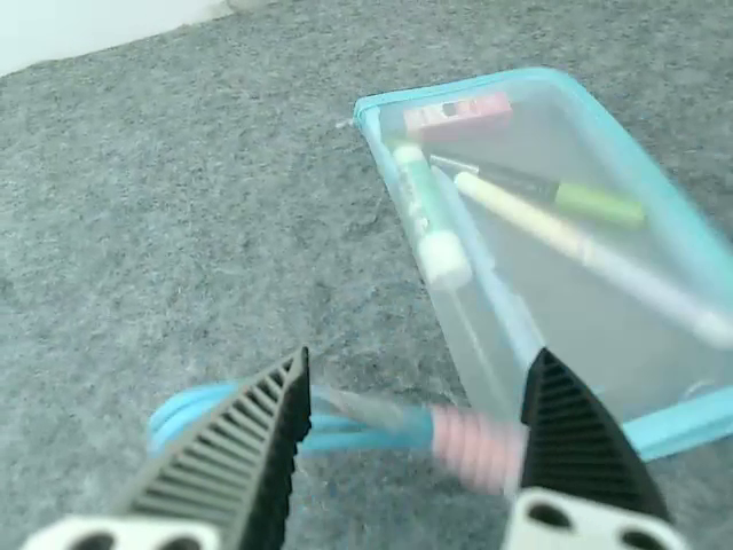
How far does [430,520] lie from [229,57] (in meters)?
0.274

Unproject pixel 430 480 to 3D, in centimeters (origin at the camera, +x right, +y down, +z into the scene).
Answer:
(2.3, 7.2, 18.6)

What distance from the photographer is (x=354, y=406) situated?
7.71 inches

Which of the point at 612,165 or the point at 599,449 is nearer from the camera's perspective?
the point at 599,449

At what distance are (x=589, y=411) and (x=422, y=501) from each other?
10.1 cm

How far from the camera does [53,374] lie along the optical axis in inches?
8.84

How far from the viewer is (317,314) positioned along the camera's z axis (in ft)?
0.726

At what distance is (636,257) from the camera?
216mm

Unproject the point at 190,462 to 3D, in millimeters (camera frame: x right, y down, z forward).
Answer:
(-30, 31, 89)

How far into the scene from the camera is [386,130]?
0.264 metres

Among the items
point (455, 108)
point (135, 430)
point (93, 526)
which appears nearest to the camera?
point (93, 526)

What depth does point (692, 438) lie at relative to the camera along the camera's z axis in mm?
177

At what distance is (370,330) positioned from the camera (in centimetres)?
21.5

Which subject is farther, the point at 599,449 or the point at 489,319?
the point at 489,319

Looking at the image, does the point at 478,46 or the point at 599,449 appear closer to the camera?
the point at 599,449

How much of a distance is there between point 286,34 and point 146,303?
0.608 feet

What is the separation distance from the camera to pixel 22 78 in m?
0.326

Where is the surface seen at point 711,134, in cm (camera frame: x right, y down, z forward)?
(16.1, -6.7, 24.0)

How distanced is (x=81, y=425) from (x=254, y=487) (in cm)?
16.3

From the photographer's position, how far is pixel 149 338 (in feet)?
0.745

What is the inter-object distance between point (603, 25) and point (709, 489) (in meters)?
0.241

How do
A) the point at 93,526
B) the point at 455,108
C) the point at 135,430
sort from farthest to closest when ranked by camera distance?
the point at 455,108 → the point at 135,430 → the point at 93,526

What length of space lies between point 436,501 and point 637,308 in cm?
10.9
